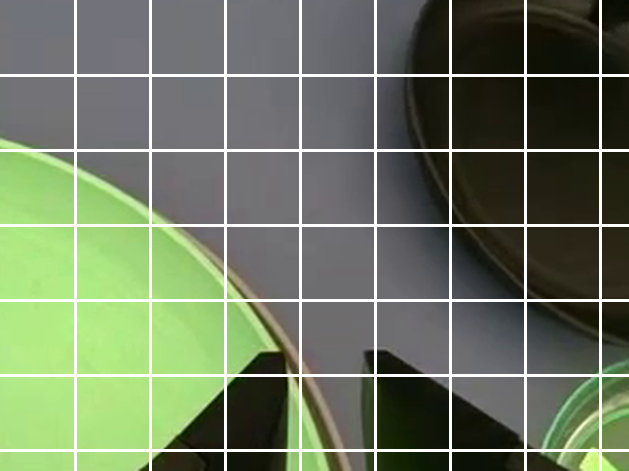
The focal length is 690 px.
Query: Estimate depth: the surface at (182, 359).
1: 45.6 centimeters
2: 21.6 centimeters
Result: 2
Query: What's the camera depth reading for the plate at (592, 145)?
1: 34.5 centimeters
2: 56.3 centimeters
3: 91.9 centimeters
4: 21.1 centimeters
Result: 1
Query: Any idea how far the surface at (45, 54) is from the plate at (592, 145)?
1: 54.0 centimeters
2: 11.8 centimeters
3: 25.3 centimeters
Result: 3
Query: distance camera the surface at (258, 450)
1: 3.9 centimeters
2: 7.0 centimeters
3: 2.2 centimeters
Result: 2
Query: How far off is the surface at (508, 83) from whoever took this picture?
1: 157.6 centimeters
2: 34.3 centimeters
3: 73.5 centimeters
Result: 2
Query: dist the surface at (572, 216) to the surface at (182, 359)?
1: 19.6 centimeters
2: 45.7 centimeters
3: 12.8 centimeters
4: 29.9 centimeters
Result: 1
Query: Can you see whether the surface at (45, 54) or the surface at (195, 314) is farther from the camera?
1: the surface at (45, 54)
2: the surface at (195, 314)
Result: 1
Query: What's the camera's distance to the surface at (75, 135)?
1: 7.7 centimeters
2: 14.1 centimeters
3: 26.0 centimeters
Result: 3
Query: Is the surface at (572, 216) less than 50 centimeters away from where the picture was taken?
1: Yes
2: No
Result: 1
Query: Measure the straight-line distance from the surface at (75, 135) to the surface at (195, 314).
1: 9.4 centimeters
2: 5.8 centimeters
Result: 1
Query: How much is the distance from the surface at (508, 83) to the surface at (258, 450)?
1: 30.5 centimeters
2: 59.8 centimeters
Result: 1
